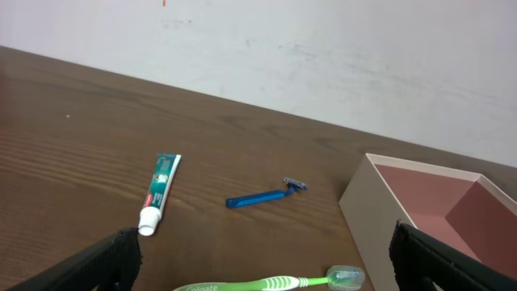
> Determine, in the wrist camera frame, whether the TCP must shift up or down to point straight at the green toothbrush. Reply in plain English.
Shift down, then it points at the green toothbrush.
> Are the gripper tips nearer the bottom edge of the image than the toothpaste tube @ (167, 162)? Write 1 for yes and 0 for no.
1.
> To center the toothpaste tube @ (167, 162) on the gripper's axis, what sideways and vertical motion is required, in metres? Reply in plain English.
It's 0.124 metres to the left and 0.101 metres down.
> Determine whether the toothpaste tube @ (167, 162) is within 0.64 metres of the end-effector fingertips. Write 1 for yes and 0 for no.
1
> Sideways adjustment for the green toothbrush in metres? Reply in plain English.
Probably 0.086 metres to the right.
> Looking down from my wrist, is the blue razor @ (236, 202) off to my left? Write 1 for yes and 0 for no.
1
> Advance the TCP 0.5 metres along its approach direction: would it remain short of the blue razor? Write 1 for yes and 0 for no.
0
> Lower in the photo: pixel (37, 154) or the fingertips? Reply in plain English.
The fingertips are lower in the photo.
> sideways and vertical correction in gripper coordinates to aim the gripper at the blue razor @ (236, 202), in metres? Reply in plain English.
The sideways and vertical offset from the gripper's axis to the blue razor @ (236, 202) is 0.030 metres to the left and 0.136 metres down.
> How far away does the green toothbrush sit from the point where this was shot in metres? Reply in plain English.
I'd estimate 0.266 metres.
